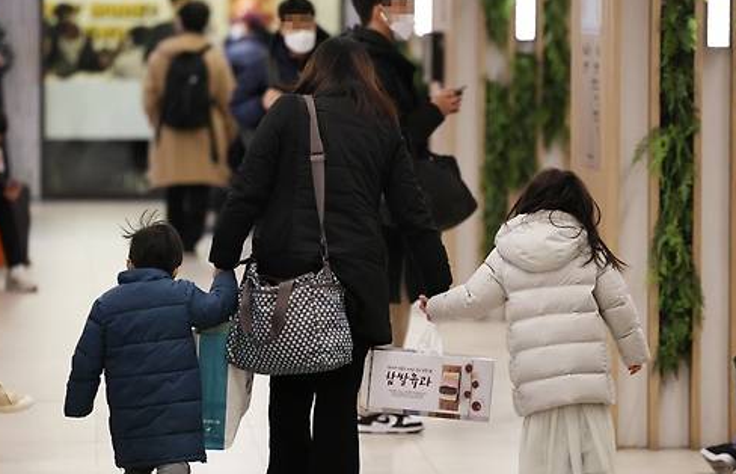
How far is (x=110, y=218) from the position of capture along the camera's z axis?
36.4 m

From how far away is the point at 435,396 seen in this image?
12.1 m

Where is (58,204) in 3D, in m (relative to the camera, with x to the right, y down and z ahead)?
(-3.00, -0.31, 39.44)

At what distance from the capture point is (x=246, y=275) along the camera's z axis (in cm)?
1221

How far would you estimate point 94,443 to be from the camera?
1573 centimetres

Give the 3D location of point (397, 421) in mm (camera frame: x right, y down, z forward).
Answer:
(118, 739, 16265)

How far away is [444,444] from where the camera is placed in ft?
51.8

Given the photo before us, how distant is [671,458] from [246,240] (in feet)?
10.2

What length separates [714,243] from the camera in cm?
1526

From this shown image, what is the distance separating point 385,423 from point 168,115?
13.8m

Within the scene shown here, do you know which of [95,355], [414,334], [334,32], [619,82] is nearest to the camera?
[95,355]

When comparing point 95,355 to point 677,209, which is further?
point 677,209

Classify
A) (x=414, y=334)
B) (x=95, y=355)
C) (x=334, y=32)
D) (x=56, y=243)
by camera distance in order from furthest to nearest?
(x=334, y=32) > (x=56, y=243) > (x=414, y=334) > (x=95, y=355)

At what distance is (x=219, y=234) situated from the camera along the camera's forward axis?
12.2 m

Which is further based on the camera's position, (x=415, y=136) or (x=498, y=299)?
(x=415, y=136)

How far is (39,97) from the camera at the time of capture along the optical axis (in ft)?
130

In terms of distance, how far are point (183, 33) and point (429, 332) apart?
48.8 ft

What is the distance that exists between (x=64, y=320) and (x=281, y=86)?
5.69 metres

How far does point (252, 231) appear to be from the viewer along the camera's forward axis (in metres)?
12.5

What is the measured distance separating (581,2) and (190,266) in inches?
510

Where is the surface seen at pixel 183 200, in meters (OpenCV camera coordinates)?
(-1.37, -0.27, 30.13)

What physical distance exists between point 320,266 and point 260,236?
0.27m
